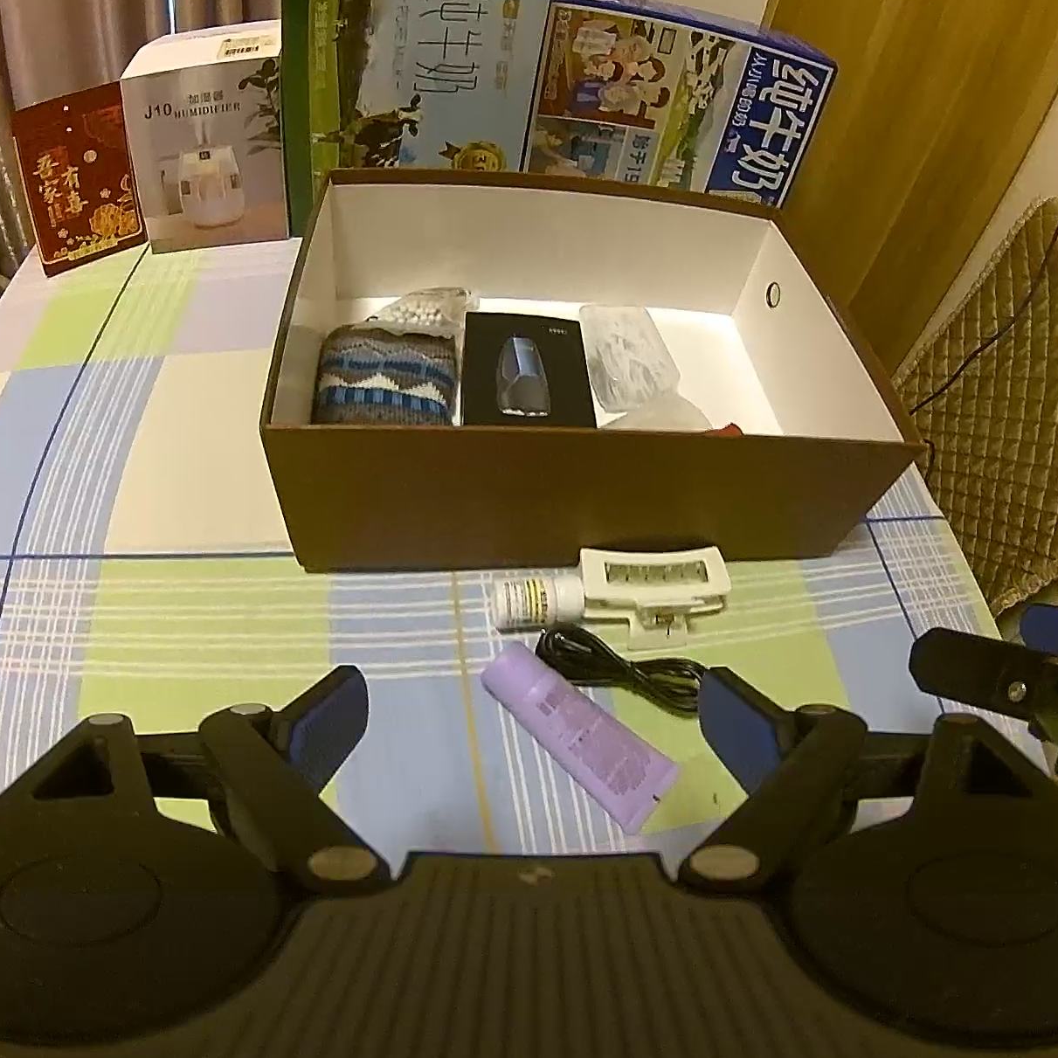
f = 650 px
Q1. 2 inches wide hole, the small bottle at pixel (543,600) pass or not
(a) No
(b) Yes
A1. (b) Yes

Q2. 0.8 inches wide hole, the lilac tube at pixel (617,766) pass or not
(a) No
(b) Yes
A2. (a) No

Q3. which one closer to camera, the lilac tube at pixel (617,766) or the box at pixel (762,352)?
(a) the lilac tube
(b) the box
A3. (a) the lilac tube

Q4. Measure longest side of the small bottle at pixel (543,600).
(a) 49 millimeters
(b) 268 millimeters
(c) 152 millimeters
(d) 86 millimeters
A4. (a) 49 millimeters

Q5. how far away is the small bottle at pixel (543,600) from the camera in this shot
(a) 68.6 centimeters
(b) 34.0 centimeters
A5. (b) 34.0 centimeters

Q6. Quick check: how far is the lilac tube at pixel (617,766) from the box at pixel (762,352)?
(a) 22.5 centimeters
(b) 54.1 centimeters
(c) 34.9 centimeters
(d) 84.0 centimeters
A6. (c) 34.9 centimeters

